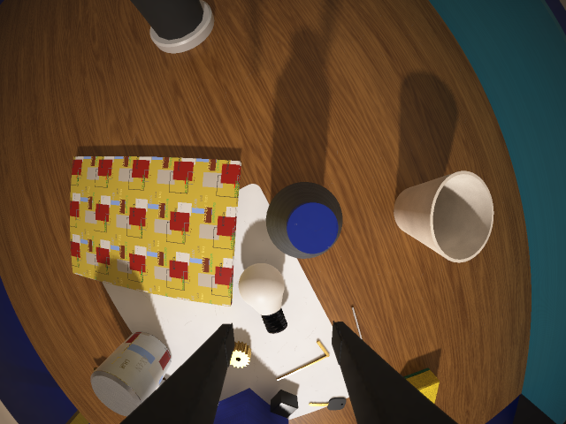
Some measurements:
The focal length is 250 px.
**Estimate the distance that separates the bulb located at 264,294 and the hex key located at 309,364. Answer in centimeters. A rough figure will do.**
15

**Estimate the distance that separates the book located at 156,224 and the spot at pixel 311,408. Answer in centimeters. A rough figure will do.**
35

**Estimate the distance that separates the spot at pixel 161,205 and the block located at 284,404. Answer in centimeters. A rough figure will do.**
31

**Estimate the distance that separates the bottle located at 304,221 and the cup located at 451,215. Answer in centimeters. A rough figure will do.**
22

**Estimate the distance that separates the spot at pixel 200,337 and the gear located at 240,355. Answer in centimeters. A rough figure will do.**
6

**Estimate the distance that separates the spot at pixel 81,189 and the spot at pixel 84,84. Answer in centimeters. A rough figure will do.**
17

